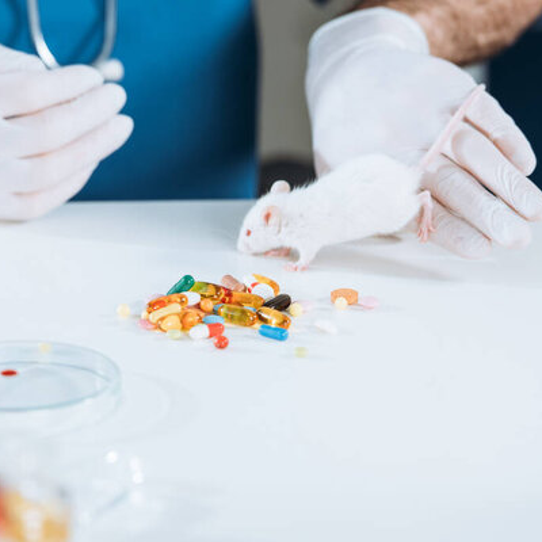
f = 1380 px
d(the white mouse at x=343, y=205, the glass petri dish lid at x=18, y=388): 10.0 inches.
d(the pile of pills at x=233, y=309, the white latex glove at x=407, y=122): 8.6 inches.
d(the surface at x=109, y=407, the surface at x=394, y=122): 13.6 inches.
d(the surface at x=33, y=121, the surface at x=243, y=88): 11.2 inches.
